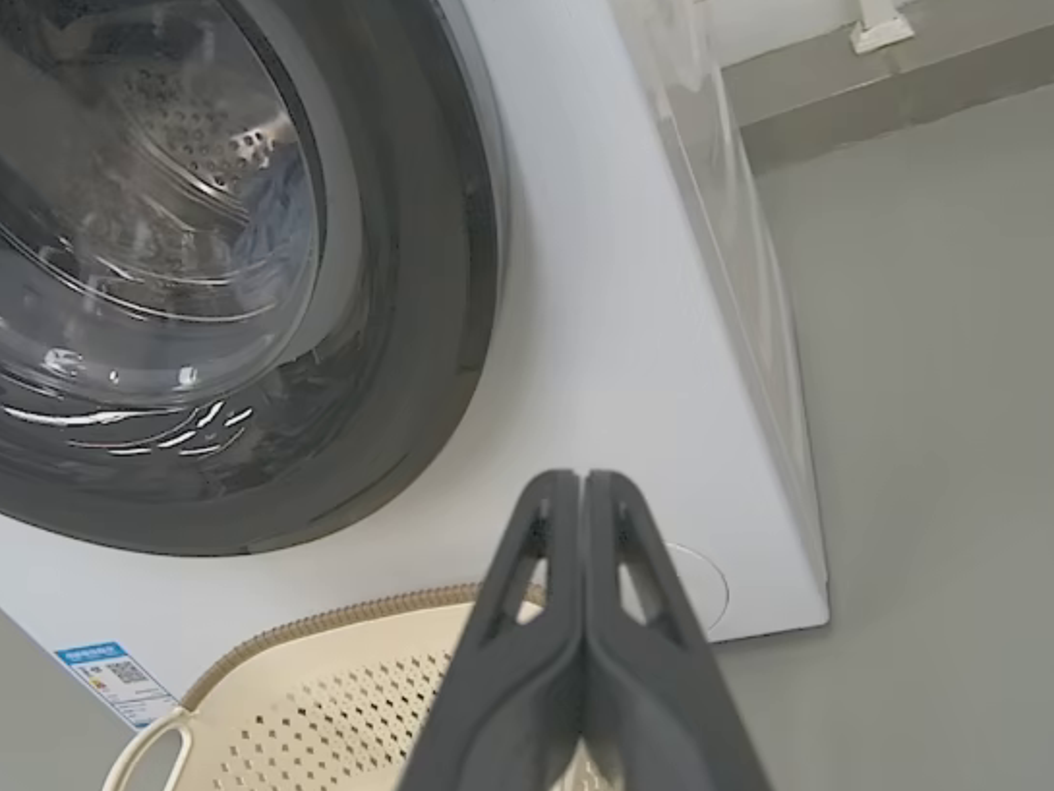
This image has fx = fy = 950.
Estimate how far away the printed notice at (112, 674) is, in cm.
75.8
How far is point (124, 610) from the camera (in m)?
0.667
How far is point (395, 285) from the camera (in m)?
0.429
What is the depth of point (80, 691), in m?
0.865
